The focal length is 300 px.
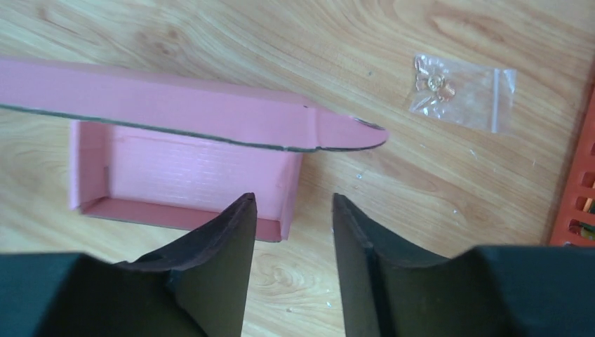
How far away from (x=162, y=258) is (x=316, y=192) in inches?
5.27

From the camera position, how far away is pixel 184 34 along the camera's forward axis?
0.597 feet

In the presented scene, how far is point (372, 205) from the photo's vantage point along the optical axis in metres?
0.199

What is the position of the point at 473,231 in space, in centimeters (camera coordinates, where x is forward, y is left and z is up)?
(20.2, -12.1, -4.4)

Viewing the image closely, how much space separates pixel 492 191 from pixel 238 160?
6.64 inches

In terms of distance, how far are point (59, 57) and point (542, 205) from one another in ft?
1.063

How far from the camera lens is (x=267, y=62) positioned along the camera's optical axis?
0.185 m

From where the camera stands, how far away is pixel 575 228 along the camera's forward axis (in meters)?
0.183

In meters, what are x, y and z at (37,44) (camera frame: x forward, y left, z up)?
(0.182, 0.157, 0.075)

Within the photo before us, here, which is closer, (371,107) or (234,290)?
(234,290)

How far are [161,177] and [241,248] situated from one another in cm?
11.1

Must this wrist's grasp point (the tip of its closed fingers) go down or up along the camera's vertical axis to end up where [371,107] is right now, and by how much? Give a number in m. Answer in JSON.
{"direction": "up", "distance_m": 0.055}

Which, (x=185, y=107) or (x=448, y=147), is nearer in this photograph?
(x=185, y=107)

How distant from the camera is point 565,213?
0.610ft

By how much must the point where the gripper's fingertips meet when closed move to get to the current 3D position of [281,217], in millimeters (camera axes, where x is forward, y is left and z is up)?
(45, 2, -15)

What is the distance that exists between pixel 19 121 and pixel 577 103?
354 mm

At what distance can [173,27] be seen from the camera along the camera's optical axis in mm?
181

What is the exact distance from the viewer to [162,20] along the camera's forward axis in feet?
0.592

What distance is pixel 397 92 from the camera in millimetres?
188

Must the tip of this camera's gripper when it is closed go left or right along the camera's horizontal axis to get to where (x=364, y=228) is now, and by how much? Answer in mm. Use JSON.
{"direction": "right", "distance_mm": 29}

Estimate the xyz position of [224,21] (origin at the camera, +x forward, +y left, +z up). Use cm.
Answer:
(18.1, 4.2, 8.8)

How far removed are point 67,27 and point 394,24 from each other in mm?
198

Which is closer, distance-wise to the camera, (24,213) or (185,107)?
(185,107)

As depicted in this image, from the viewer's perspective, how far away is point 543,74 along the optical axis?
18.6 centimetres

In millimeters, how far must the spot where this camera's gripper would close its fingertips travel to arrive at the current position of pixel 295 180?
44
